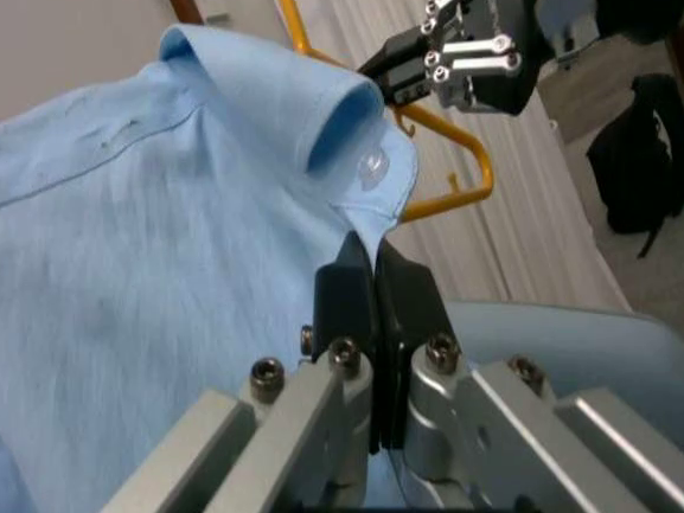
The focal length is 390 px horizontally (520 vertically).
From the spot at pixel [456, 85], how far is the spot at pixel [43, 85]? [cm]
roughly 69.8 cm

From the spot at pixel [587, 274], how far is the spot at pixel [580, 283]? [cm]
roughly 2.7 cm

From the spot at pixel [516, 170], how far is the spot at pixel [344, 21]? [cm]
roughly 57.2 cm

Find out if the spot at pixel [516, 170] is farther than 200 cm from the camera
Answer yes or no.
no

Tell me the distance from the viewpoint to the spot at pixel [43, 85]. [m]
roughly 0.623 m

